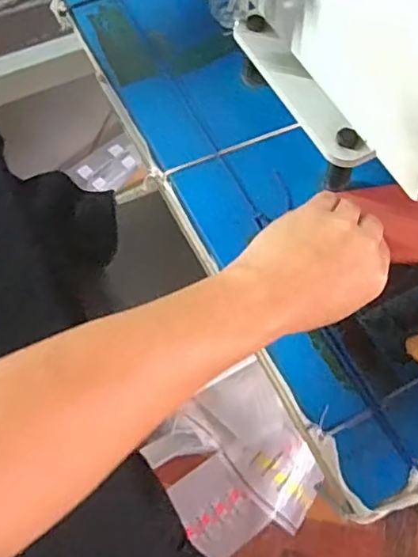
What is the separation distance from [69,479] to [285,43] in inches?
13.62

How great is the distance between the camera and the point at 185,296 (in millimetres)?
336

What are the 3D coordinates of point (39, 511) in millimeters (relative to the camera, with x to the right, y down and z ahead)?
(-74, 103, 286)

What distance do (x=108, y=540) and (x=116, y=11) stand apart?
51.5 cm

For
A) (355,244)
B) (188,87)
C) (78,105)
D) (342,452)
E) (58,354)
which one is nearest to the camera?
(58,354)

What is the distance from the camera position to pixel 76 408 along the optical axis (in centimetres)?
29.0

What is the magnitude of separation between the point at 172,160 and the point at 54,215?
225 mm

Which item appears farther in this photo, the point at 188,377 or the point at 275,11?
the point at 275,11

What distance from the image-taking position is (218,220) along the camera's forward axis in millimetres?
503

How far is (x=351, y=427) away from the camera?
1.341ft

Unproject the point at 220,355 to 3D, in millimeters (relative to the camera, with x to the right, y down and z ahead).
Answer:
(8, 42, 332)

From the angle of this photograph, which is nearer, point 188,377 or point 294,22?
point 188,377

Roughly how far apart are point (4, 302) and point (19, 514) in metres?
0.345

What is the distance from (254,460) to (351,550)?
40.6cm

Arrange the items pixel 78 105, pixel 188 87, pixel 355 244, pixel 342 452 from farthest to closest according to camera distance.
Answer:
pixel 78 105 → pixel 188 87 → pixel 342 452 → pixel 355 244

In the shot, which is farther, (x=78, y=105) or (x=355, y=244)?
(x=78, y=105)

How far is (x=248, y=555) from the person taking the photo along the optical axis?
1.306 meters

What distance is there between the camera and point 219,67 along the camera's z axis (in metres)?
0.564

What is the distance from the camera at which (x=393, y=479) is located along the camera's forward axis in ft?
1.296

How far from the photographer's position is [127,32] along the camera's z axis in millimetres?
597

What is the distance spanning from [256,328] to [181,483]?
793 mm

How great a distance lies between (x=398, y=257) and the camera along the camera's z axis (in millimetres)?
463

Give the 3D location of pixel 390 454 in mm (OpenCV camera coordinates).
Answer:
(126, 119, 399)
